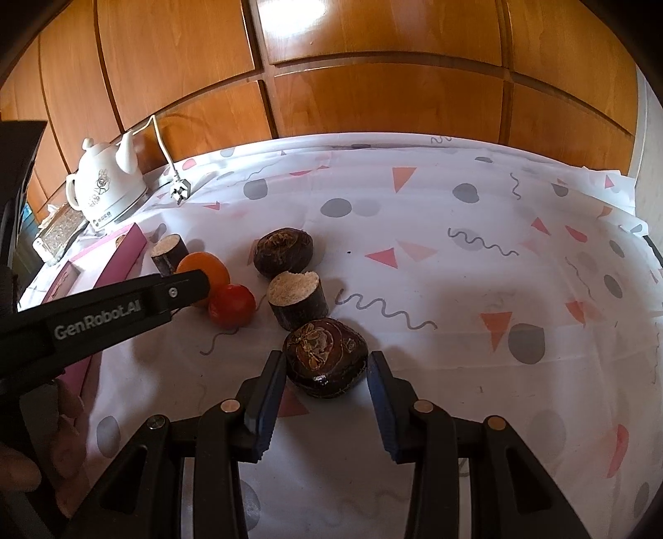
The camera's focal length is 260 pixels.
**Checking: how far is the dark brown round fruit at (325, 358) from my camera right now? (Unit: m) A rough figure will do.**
about 0.12 metres

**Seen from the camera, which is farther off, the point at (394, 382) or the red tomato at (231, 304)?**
the red tomato at (231, 304)

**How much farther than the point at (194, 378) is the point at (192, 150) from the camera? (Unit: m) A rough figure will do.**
about 0.27 metres

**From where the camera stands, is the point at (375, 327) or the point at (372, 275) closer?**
the point at (375, 327)

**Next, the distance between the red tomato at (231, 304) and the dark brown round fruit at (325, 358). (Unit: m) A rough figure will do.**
about 0.07 metres

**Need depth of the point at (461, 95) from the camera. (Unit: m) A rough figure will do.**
about 0.26 metres

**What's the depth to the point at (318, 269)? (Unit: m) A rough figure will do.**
about 0.19 metres

